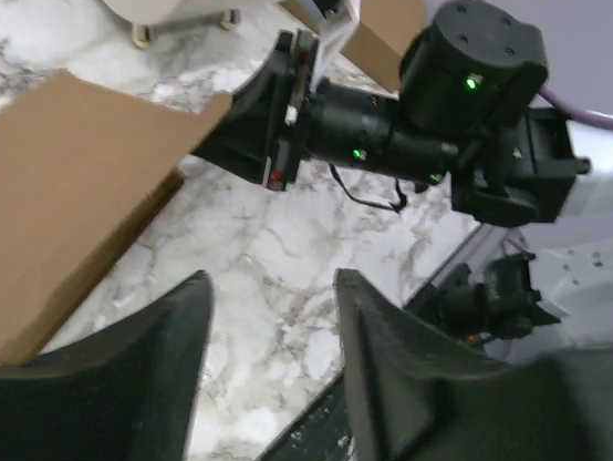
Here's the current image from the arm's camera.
<question>Can you tell how far pixel (387, 145) is from the camera?</question>
<answer>30 centimetres or so.</answer>
<question>closer to camera: pixel (230, 130) or pixel (403, 246)?</question>
<answer>Going with pixel (230, 130).</answer>
<question>please estimate depth for pixel (78, 233)</question>
<answer>Close to 23 centimetres.</answer>
<question>Let me know the depth of pixel (66, 313).</question>
<answer>Estimated at 32 centimetres.</answer>
